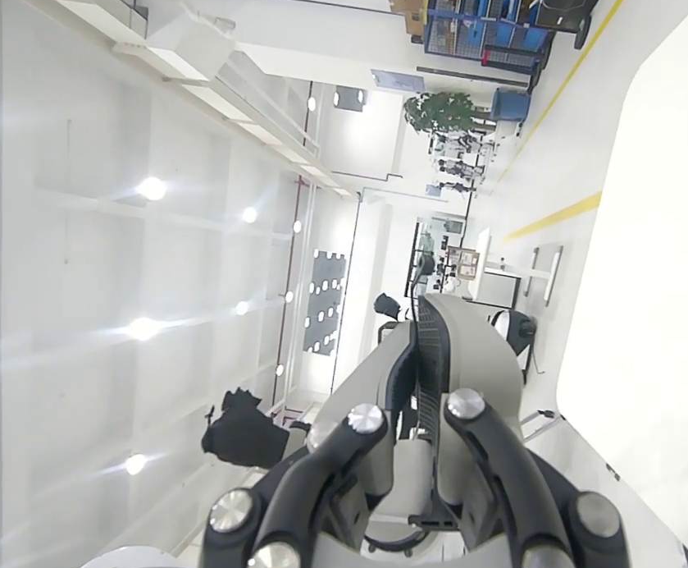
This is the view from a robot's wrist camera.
The potted plant at 448,111 is at a depth of 4.9 m.
distance from the spot at 654,68 to the potted plant at 448,111 is roughly 5.0 m
Weighing the spot at 211,12 against the spot at 654,68 for camera distance, the nearer is the spot at 654,68.
From the lens, the spot at 334,14 is about 4.6 m away.
The estimated depth of the spot at 63,491 from the camera is 4.6 m.
From the camera's viewpoint, the closer of the spot at 431,38 and the spot at 334,171 is the spot at 431,38.
The range from the camera to the spot at 61,307 is 4.5 m.
As the crow flies, the spot at 61,307 to the spot at 63,491 is 2.0 m.
